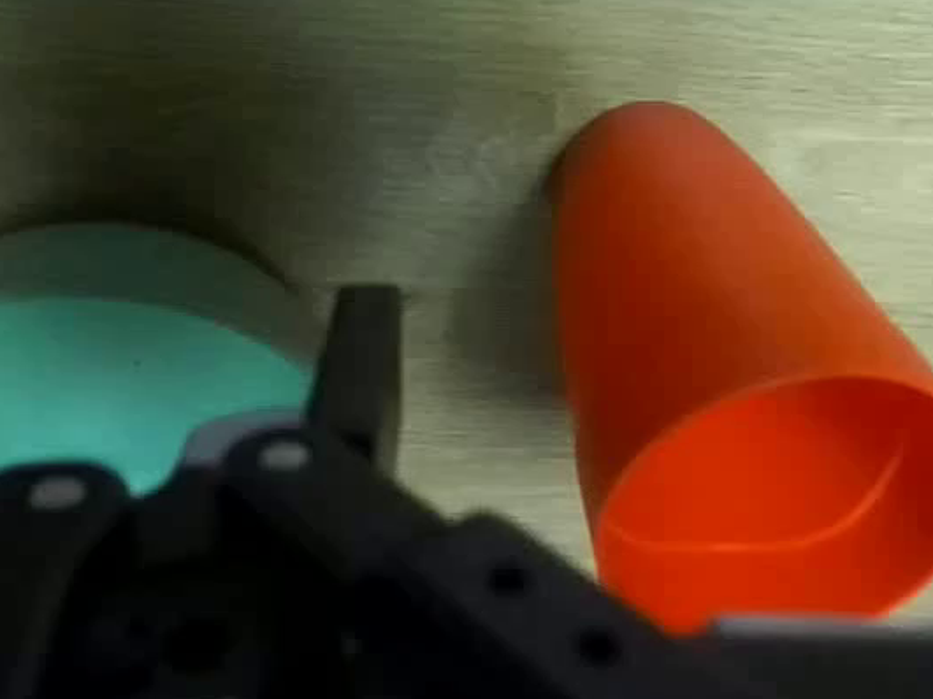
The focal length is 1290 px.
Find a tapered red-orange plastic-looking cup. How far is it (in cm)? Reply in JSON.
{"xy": [775, 434], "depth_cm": 31.0}
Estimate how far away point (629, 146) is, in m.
0.327
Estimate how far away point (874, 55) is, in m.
0.352
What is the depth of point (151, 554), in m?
0.111
